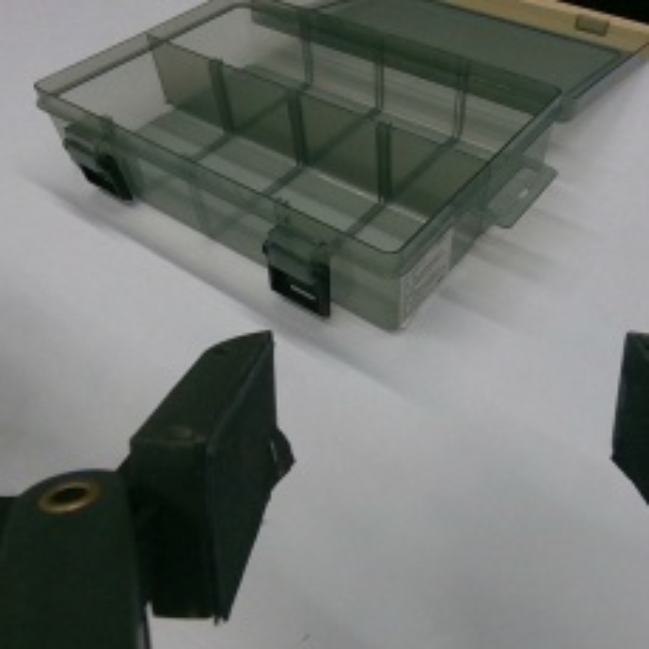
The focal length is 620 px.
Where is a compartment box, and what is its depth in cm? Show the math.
Location: (331, 139)
Opposite edges: (37, 101), (544, 188)
Span in pixels = √((544 - 37)² + (188 - 101)²) = 514 px
Physical span ≈ 22.0 cm
Depth = focal length · physical span / span in pixels = 620 · 22.0 / 514 = 26.5 cm
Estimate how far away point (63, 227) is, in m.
0.270
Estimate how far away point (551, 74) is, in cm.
35.1
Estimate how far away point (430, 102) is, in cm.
30.7
